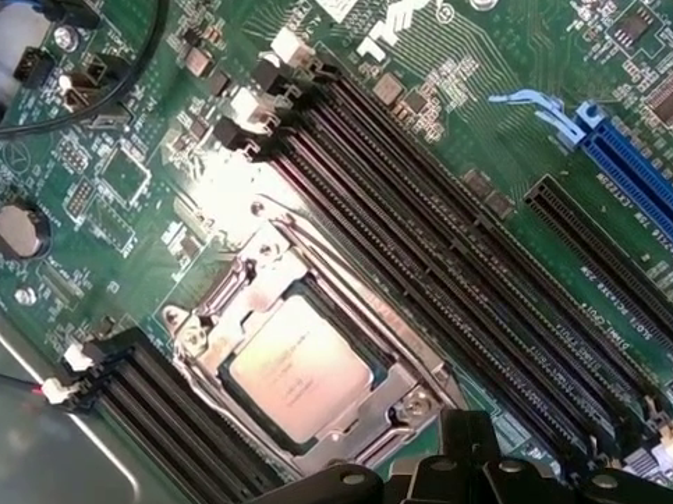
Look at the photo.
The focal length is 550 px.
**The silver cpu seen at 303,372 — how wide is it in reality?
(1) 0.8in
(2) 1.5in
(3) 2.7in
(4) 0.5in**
2

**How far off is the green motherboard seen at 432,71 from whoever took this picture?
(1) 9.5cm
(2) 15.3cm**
2

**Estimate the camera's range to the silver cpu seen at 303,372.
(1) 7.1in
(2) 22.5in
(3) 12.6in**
1

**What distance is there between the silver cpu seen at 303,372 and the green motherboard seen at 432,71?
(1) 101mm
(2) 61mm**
1

